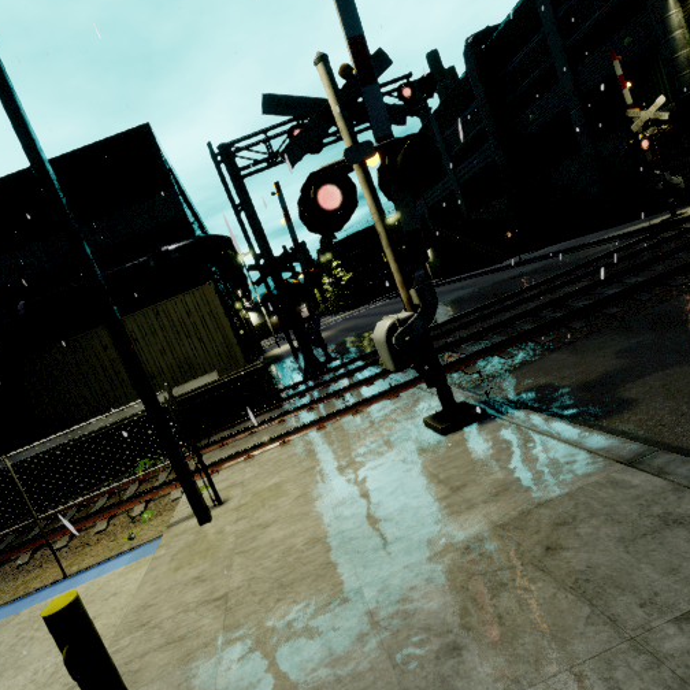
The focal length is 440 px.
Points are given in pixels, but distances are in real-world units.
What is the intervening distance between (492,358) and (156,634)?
25.4ft

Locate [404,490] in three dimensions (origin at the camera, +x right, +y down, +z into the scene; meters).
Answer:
(0.65, 1.65, 4.90)

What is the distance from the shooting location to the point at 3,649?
186 inches

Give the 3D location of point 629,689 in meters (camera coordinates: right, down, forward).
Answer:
(1.36, 1.66, 2.12)

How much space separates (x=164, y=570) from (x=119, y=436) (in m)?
8.15

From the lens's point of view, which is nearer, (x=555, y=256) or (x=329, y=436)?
(x=329, y=436)

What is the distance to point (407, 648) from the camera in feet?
9.06

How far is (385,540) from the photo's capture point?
13.3 feet

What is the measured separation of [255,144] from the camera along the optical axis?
1639 centimetres

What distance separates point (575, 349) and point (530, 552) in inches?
244

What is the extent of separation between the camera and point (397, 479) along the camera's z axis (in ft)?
17.2

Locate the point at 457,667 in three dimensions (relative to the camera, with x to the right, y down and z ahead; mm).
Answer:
(656, 1900, 2515)

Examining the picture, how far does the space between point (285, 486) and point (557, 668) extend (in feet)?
14.8

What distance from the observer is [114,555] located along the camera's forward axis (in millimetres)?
6252

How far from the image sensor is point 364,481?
18.1 ft

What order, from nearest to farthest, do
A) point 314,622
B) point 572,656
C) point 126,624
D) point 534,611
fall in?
1. point 572,656
2. point 534,611
3. point 314,622
4. point 126,624

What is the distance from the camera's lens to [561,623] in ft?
8.50

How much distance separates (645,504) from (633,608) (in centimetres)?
105

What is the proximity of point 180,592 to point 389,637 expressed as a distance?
2.67 metres

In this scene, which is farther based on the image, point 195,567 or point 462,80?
point 462,80

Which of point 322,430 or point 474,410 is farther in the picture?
point 322,430

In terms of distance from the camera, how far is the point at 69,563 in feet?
22.6

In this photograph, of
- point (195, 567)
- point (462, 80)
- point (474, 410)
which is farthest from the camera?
point (462, 80)
